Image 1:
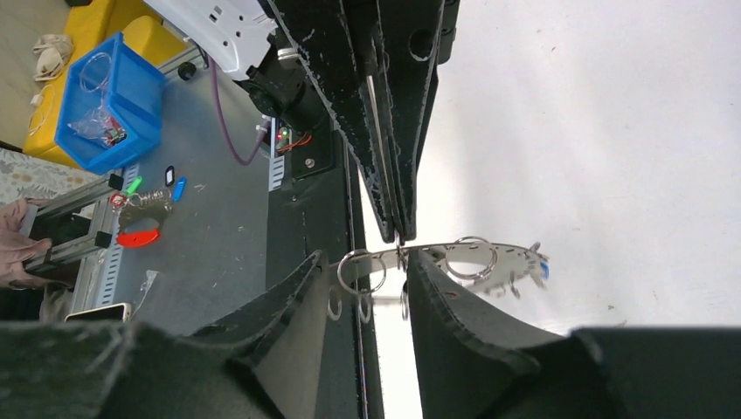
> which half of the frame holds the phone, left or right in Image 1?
Left.
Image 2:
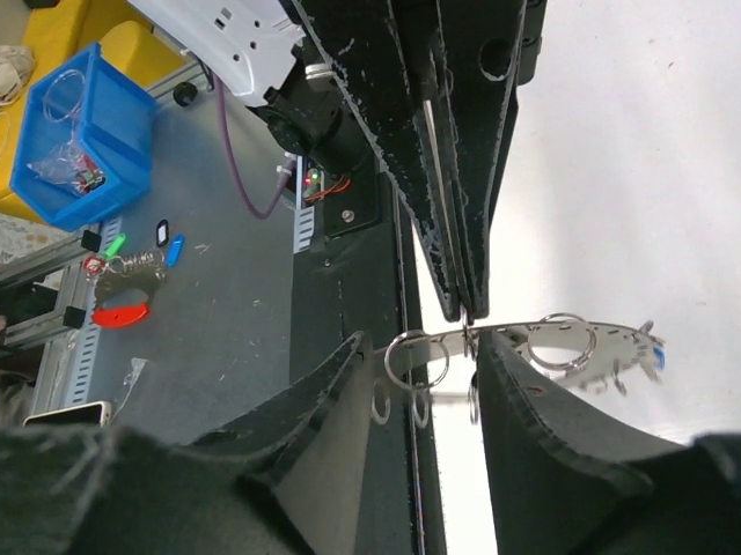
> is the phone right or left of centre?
Left.
